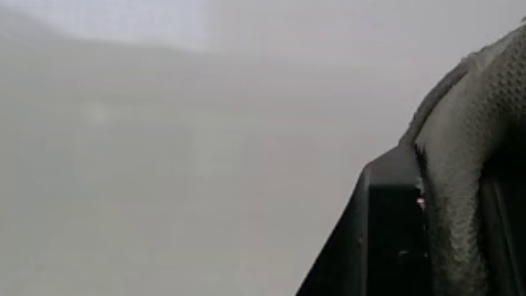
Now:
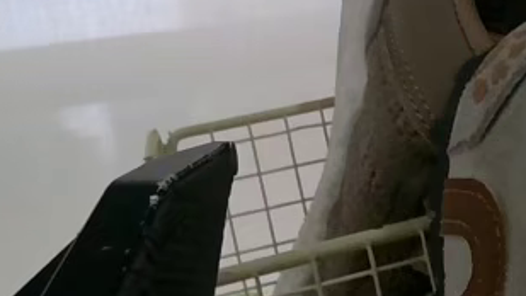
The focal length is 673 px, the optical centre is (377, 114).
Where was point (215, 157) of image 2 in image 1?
on the gripper
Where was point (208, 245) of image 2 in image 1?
on the gripper
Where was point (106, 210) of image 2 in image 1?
on the gripper
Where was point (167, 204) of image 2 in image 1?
on the gripper
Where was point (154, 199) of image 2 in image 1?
on the gripper
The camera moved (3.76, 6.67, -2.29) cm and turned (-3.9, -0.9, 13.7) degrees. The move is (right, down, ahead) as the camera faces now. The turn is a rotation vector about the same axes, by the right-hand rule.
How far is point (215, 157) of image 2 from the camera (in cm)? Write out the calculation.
In image 1: it moves with the camera, so can't triangulate
Depth by eye: about 9.5 cm
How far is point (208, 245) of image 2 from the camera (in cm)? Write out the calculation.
In image 1: it moves with the camera, so can't triangulate
Depth by eye: about 9.0 cm
